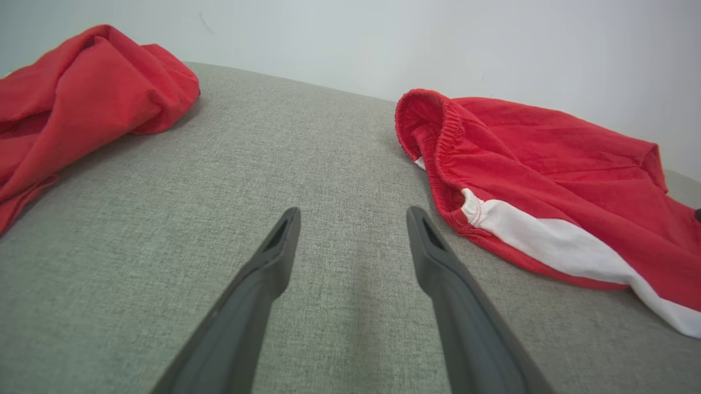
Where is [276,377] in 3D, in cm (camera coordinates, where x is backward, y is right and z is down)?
(-11.3, -3.2, 7.2)

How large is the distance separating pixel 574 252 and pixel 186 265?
9.15 inches

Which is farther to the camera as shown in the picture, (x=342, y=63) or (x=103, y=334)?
(x=342, y=63)

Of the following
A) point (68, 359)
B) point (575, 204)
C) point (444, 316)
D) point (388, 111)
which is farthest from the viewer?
point (388, 111)

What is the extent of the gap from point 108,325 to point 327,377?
3.93 inches

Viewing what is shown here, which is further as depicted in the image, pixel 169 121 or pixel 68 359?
pixel 169 121

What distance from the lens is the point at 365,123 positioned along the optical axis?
0.906 feet

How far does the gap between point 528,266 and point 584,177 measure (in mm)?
114

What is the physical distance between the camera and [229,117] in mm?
237

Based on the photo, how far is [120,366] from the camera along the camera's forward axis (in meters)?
0.105

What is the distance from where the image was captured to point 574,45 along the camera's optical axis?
46.2 centimetres

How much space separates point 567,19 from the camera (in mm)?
438

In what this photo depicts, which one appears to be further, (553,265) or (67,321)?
(553,265)

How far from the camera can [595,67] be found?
1.580 feet

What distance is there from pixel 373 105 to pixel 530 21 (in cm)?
37.1

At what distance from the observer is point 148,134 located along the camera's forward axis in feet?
0.650

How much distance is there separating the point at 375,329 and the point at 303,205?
8.7cm

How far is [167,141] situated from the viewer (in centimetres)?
19.7

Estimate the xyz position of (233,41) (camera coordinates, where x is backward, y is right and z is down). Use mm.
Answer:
(-471, -212, -307)

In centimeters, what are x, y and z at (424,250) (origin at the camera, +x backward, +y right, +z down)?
(-8.2, 2.3, 1.2)

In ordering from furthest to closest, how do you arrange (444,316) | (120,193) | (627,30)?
(627,30) > (120,193) > (444,316)

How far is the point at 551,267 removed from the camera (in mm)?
174

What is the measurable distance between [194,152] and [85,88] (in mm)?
69
